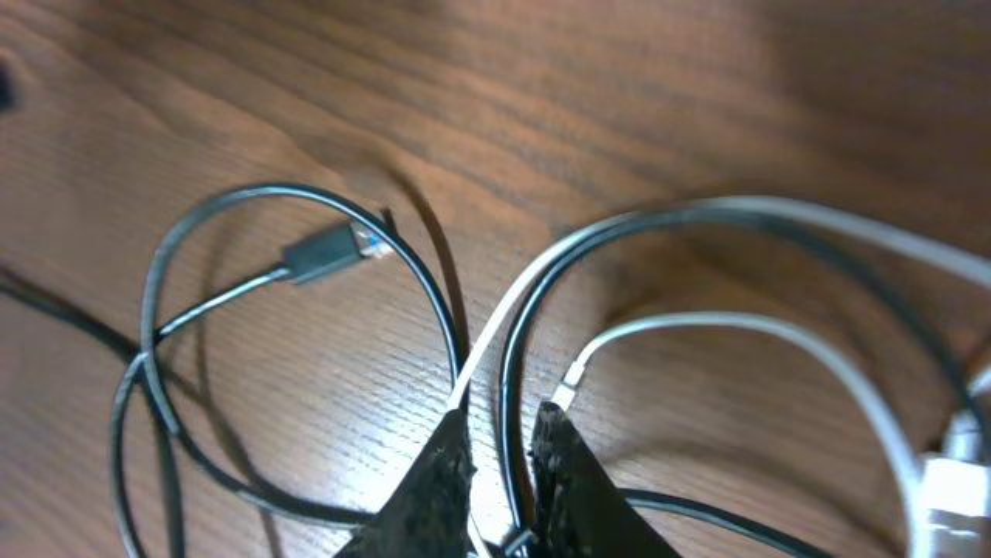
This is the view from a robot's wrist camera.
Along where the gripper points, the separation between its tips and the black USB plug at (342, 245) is 0.099 m.
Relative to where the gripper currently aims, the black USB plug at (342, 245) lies 0.054 m to the left and 0.006 m up.
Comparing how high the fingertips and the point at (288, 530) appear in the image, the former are higher.
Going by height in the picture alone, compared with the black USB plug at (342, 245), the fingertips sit lower.
